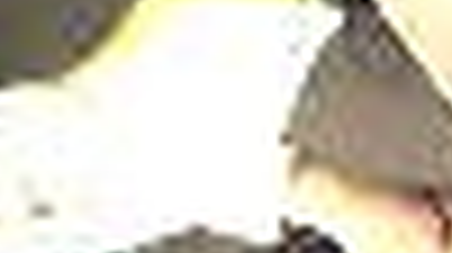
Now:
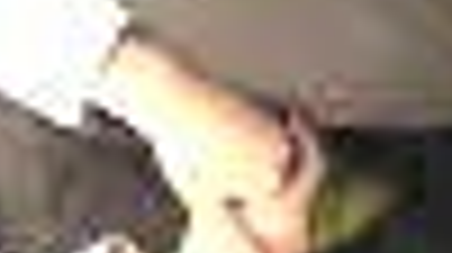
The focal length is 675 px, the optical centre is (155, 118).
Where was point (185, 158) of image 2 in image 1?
[360, 243]
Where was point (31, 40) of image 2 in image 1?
[225, 187]
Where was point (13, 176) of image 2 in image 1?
out of view
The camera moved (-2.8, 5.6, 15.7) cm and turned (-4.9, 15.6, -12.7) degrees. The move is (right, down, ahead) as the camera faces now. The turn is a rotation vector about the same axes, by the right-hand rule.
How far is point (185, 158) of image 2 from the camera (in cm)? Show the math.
Match in image 1: (360, 243)
Lens distortion: too large to triangulate
Depth ≈ 46.0 cm
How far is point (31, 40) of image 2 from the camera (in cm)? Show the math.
Match in image 1: (225, 187)
Lens distortion: small
Without the rotation = (225, 187) rotated by (4.9, -15.6, 12.7) degrees = (31, 123)
Parallax in y = 123 − 40 = 83 px
Pixels from centre = 123 − 118 = 5 px
Depth = (focal length × move down − pixels from centre × move ahead) ÷ parallax = (675 × 5.6 − 5 × 15.7) ÷ 83 = (3780 − 78.5) ÷ 83 = 3701.5 ÷ 83 = 44.6 cm
